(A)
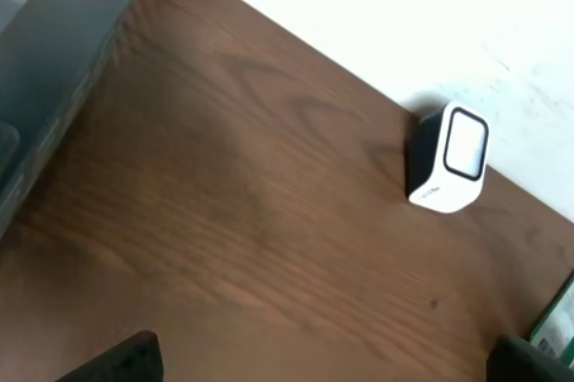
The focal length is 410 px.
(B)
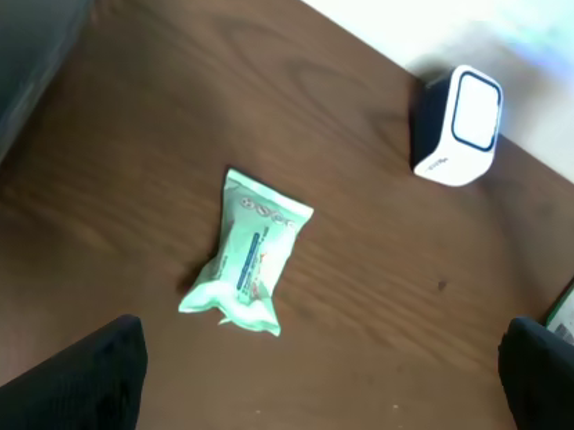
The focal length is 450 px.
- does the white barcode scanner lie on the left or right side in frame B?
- right
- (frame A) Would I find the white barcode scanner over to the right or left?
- right
